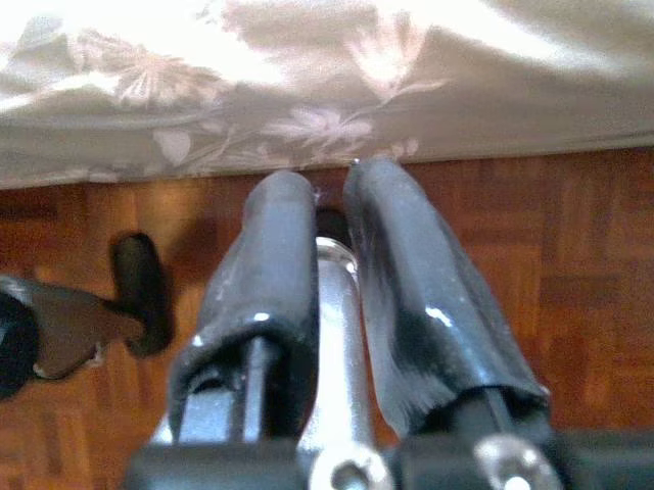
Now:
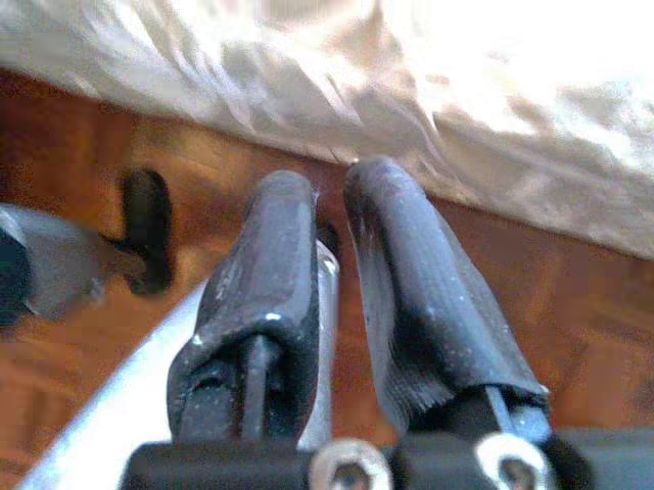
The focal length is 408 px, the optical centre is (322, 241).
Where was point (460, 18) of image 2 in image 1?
out of view
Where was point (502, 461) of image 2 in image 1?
on the gripper
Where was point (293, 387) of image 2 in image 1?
on the gripper
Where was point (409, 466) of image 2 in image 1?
on the gripper
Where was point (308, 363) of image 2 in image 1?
on the gripper
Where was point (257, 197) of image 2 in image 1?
on the gripper
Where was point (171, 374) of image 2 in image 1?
on the gripper
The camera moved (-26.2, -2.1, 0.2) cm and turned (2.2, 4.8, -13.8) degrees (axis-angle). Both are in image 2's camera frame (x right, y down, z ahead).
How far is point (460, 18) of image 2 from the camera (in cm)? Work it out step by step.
Same point in image 1: out of view, so can't triangulate
Depth ≈ 22.1 cm
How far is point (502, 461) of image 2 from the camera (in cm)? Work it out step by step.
Same point in image 1: it moves with the camera, so can't triangulate
Depth ≈ 5.2 cm
